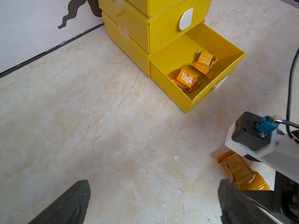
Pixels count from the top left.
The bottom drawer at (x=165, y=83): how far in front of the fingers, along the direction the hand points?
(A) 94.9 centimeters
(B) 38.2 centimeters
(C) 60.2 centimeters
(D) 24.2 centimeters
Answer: D
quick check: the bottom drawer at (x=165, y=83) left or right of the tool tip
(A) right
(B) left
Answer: A
